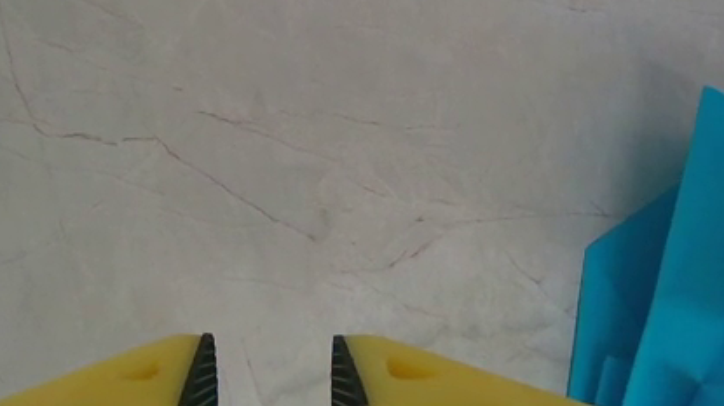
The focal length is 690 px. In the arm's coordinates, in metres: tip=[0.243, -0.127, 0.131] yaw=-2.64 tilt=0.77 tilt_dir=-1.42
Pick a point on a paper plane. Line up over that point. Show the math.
Paper plane: pixel (714, 302)
Going straight down, the gripper lands at: (145, 329)
Gap right in the image ≈ 0.196 m
Gap up in the image ≈ 0.006 m
Image right, in the arm's axes = (cos(yaw), sin(yaw)) = (cos(-2.64), sin(-2.64)) = (-0.877, -0.481)
Image up, in the arm's axes = (-sin(yaw), cos(yaw)) = (0.481, -0.877)
Move = gap right × image right + gap up × image up = 0.196 × (-0.877, -0.481) + 0.006 × (0.481, -0.877) = (-0.169, -0.100) m
Target = tip + move = (0.243, -0.127) + (-0.169, -0.100) = (0.074, -0.227) m
Distance to move = √((-0.169)² + (-0.100)²) = 0.196 m
Lined up to begin with (within 0.02 m)? 0.196 ≥ 0.02, so no
